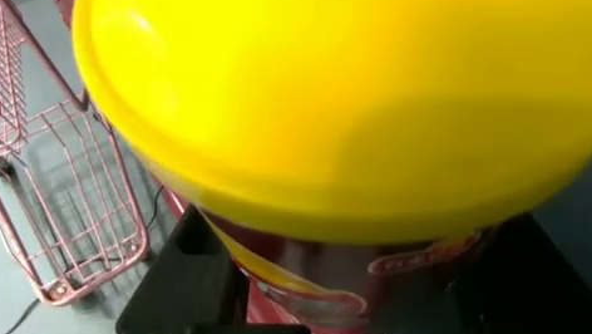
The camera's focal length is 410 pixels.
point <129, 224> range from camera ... 4 ft
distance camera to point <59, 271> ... 4 ft
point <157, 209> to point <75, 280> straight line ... 1 ft
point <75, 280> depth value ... 4 ft
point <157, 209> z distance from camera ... 4 ft
